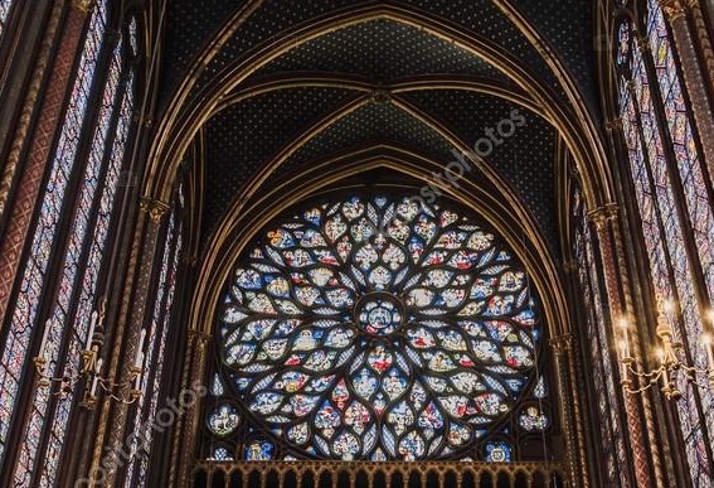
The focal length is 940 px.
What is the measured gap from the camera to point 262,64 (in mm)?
20905

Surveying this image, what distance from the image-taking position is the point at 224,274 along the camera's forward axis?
25045 millimetres

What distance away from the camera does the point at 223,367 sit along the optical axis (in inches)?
949

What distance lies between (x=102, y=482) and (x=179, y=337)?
7.69 meters

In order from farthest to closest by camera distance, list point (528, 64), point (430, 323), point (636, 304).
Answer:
1. point (430, 323)
2. point (528, 64)
3. point (636, 304)

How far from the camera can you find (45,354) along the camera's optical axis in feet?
43.0

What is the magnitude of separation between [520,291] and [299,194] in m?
6.65

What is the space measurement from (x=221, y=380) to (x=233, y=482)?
111 inches

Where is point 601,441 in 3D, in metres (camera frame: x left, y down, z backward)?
(-5.31, 4.29, -20.27)

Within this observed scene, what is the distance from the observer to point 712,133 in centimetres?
1183

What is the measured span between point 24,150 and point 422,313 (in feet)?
48.7

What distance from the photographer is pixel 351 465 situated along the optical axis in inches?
873

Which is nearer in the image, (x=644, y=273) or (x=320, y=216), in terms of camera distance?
(x=644, y=273)

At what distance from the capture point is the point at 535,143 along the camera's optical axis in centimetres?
2418

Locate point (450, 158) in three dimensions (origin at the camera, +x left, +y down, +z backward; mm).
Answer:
(-2562, -2351, -25741)

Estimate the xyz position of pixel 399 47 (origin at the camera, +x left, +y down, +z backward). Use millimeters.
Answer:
(-1035, -4733, -22624)

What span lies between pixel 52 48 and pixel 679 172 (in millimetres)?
9484

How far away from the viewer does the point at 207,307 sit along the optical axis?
24127 millimetres

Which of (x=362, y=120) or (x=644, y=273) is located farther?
(x=362, y=120)

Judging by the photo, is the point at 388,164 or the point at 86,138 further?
the point at 388,164

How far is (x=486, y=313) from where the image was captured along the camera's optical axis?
25021mm

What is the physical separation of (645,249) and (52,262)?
33.3 feet

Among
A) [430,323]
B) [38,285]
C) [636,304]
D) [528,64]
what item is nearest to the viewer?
[38,285]
